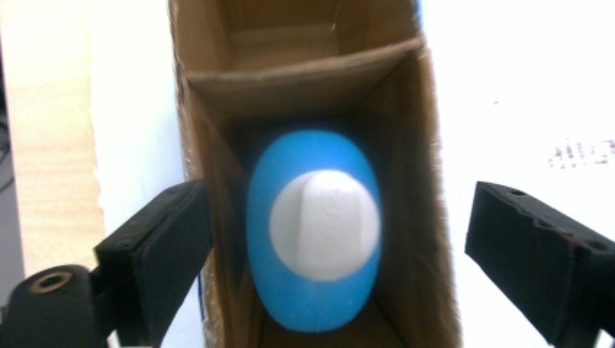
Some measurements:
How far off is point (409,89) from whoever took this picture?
About 13.5 centimetres
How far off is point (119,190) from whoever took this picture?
About 28.5 centimetres
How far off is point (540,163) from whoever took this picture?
About 29.7 centimetres
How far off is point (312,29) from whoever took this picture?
About 28.0 centimetres
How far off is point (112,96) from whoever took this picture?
About 28.6 centimetres
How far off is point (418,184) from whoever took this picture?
About 13.6 centimetres
